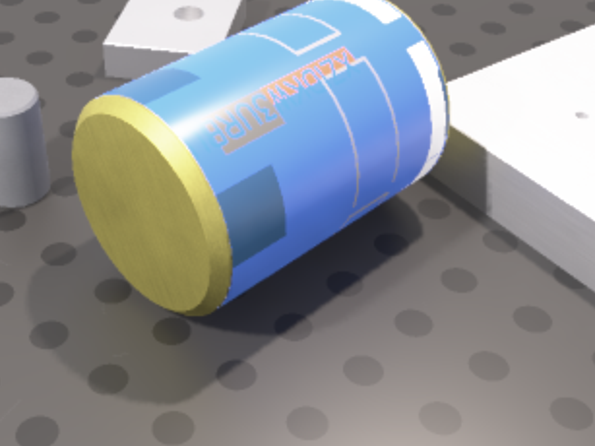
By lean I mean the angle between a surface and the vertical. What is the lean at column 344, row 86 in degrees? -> 52
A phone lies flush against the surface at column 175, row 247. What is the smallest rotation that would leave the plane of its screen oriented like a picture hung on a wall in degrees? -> 0
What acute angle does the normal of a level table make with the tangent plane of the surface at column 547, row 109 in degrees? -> 90
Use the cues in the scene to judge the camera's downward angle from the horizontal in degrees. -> 39
